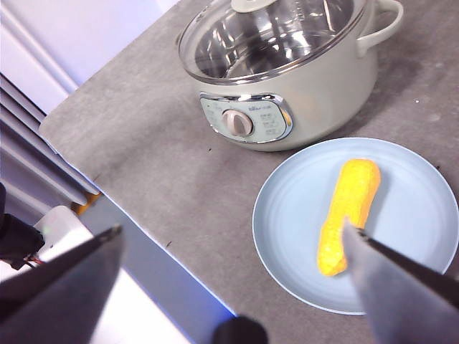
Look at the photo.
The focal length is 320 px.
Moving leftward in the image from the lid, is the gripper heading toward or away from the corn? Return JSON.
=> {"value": "away from"}
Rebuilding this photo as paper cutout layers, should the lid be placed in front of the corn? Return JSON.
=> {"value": "no"}
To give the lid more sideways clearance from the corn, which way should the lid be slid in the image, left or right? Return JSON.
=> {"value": "left"}
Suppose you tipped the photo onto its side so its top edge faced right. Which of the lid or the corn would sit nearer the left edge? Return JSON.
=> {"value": "the corn"}
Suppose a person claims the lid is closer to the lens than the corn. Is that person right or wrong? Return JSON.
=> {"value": "wrong"}
